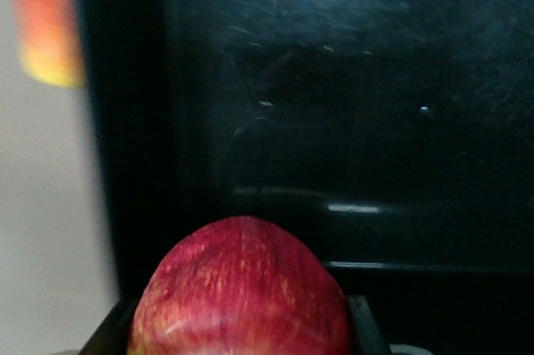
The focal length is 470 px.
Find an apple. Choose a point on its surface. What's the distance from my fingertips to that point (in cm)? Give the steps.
Where the fingertips would meet: pixel (244, 317), depth ≈ 16.4 cm
Apple: pixel (241, 331), depth ≈ 12.8 cm
Forward = object depth − fingertip depth = 12.8 − 16.4 = -3.6 cm
Right of the fingertips ≈ 0.1 cm
Down from the fingertips ≈ -1.0 cm
Total distance = √(forward² + right² + down²) = √((-3.6)² + 0.1² + (-1.0)²) = 3.7 cm
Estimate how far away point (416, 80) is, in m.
0.270
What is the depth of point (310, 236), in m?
0.312
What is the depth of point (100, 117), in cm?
20.0
